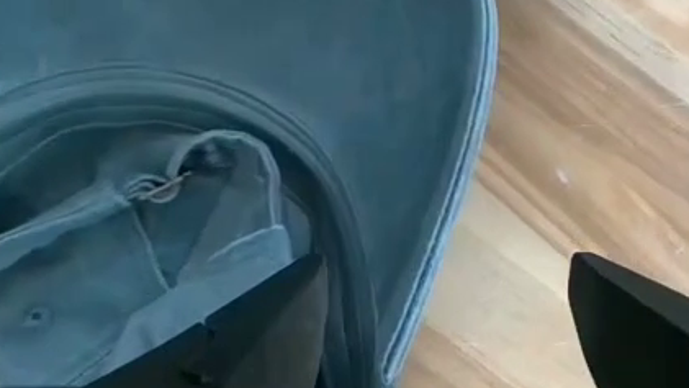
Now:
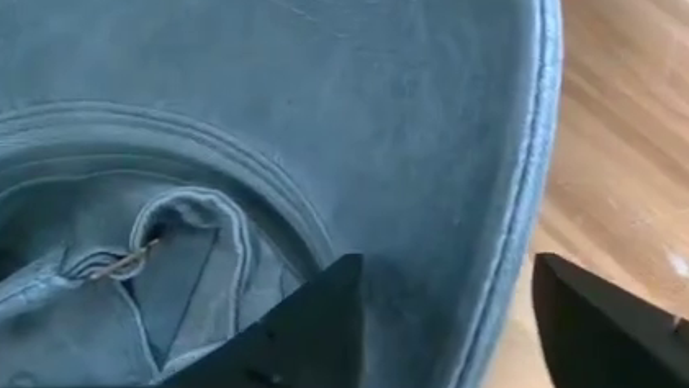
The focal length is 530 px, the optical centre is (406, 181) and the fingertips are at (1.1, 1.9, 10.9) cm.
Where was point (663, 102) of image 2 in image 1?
[550, 73]
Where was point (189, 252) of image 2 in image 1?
[202, 189]
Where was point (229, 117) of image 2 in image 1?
[255, 79]
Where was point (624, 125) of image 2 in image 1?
[525, 86]
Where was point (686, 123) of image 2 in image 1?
[563, 86]
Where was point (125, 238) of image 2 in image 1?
[161, 169]
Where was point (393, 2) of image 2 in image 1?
[379, 2]
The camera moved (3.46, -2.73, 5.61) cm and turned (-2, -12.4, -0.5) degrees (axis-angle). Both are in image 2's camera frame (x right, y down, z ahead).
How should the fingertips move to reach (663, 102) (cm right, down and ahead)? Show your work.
In image 1: (550, 73)
Lens distortion: small
Corrected for the turn = (550, 73) rotated by (2, 12.4, 0.5) degrees = (686, 45)
Shift in y = 45 - 102 = -57 px
Pixels from centre = 45 - 181 = -136 px
Depth = (focal length × move down - pixels from centre × move ahead) / shift = (530 × (-2.73) - (-136) × 5.61) / (-57) = (-1446.9 - (-762.96)) / (-57) = -683.94 / (-57) = 12.0 cm
Right of the camera = (x - centre x) × depth / focal length = (663 - 406) × 12.0 / 530 = 5.8 cm
Down from the camera = (y - centre y) × depth / focal length = (102 - 181) × 12.0 / 530 = -1.8 cm
Offset = (right, down, depth) - fingertips = (5.8, -1.8, 12.0) - (1.1, 1.9, 10.9) = (4.7, -3.7, 1.1) cm
Between the fingers? no
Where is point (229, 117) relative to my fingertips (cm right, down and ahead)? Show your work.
In image 1: (255, 79)
Lens distortion: small
Corrected for the turn = (255, 79) rotated by (2, 12.4, 0.5) degrees = (374, 63)
Shift in x = 374 - 229 = 145 px
Pixels from centre = 374 - 406 = -32 px
Depth = (focal length × move right - pixels from centre × move ahead) / shift = (530 × 3.46 - (-32) × 5.61) / 145 = (1833.8 - (-179.52)) / 145 = 2013.32 / 145 = 13.9 cm
Right of the camera = (x - centre x) × depth / focal length = (229 - 406) × 13.9 / 530 = -4.6 cm
Down from the camera = (y - centre y) × depth / focal length = (117 - 181) × 13.9 / 530 = -1.7 cm
Offset = (right, down, depth) - fingertips = (-4.6, -1.7, 13.9) - (1.1, 1.9, 10.9) = (-5.7, -3.6, 3.0) cm
Between the fingers? no
